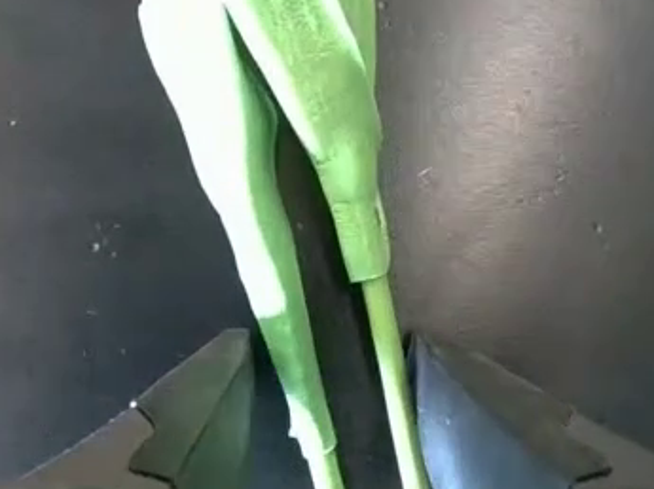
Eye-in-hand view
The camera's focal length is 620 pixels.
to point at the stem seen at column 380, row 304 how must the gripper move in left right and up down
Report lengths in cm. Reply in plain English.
Lining up the fingers on the stem seen at column 380, row 304 means moving them 0.5 cm right and 1.4 cm up.

